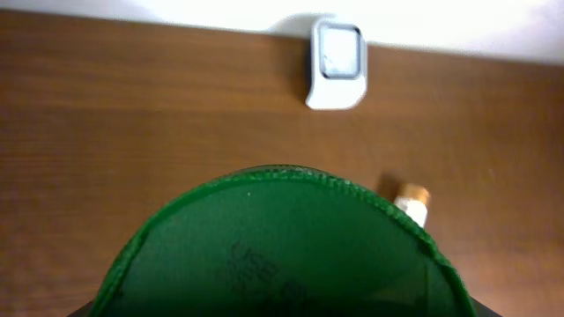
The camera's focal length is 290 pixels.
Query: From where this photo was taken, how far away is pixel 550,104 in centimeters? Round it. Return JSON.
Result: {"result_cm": 67}
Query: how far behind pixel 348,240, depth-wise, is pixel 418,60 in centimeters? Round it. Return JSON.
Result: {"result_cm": 52}
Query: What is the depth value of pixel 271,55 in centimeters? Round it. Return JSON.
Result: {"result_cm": 51}
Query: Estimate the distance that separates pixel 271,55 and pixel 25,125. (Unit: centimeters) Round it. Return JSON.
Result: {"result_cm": 39}
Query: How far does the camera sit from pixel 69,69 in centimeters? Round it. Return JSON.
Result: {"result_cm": 43}
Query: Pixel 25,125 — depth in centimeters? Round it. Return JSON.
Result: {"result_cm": 39}
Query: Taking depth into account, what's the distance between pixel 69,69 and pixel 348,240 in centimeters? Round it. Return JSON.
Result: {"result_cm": 51}
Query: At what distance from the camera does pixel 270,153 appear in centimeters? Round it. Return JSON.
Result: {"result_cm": 47}
